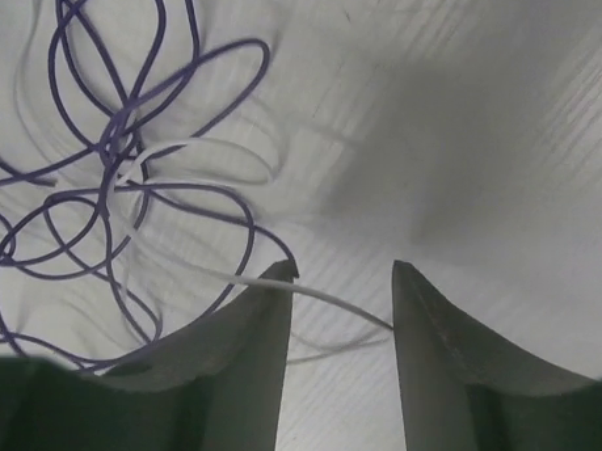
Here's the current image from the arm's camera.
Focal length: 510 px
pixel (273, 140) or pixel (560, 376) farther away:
Pixel (273, 140).
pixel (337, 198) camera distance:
15.9 cm.
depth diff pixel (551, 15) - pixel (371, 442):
-7.9 cm.
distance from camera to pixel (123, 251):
19.8 cm.
